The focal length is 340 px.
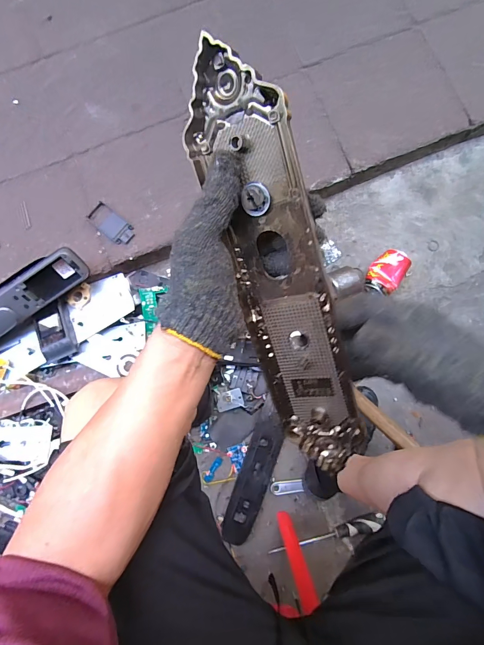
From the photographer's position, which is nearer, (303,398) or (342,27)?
(303,398)

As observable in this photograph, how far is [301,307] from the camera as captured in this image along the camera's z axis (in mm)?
270

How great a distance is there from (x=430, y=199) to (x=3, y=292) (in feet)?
3.302

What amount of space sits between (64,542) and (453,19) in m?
1.296

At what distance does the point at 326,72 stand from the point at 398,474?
0.915 m

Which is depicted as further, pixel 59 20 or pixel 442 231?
pixel 59 20

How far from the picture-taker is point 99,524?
234 mm

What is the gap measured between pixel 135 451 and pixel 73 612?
0.323 ft

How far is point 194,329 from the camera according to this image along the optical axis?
0.251 metres

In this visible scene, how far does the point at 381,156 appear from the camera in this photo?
0.783 metres

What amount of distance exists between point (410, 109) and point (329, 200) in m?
0.267

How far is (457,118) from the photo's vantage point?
785mm

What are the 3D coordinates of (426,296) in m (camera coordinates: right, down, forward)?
(0.447, -0.063, 0.818)

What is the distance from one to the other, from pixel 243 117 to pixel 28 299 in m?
0.691

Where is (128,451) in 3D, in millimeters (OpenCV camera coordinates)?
(-82, 94, 245)

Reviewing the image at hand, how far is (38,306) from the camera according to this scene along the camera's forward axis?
2.443 ft

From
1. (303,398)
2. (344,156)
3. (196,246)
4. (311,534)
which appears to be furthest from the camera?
(344,156)

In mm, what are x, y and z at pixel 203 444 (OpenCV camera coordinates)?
(-85, 270, 743)

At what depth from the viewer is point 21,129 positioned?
862mm

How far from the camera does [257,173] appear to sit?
24.0 cm

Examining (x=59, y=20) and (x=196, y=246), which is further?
(x=59, y=20)

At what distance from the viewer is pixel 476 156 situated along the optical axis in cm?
81.8

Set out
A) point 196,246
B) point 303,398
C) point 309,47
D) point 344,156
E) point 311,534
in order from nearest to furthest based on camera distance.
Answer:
point 196,246 < point 303,398 < point 311,534 < point 344,156 < point 309,47
